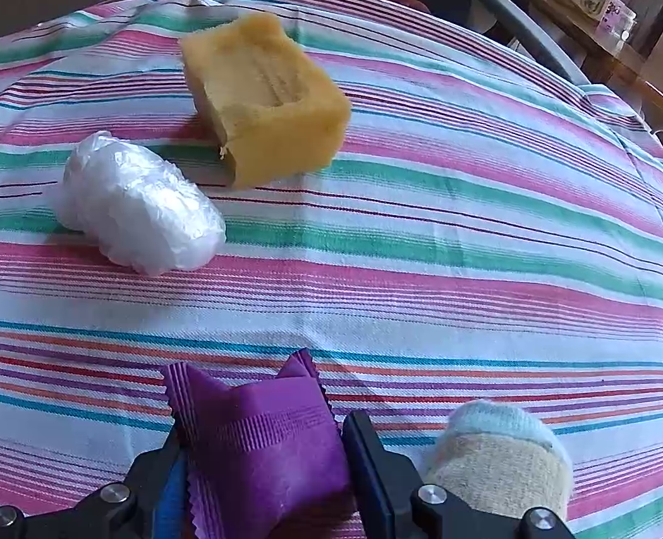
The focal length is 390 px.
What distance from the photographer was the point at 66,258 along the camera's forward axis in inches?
5.31

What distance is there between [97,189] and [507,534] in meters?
0.159

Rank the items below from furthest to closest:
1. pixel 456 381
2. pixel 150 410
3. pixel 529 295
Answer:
pixel 529 295 > pixel 456 381 > pixel 150 410

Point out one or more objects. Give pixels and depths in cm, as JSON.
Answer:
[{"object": "small purple crimped-edge foil sachet", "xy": [265, 455], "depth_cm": 8.0}]

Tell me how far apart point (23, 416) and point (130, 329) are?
0.054 m

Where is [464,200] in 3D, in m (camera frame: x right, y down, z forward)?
(0.072, -0.038, 0.197)

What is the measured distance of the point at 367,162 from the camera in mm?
196

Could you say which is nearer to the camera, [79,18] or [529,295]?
[529,295]

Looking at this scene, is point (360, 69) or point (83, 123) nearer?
point (83, 123)

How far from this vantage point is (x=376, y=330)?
0.147 m

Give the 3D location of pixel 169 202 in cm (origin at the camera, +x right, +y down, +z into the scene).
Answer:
(-5.4, -2.4, 12.2)

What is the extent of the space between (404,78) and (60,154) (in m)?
0.227

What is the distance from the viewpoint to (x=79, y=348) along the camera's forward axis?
0.117 m

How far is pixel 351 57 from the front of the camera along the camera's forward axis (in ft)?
0.844

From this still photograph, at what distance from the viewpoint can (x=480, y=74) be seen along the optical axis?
0.289m

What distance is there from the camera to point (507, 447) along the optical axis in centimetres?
9.4

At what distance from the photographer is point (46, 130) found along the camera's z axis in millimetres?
173

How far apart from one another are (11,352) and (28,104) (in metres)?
0.179
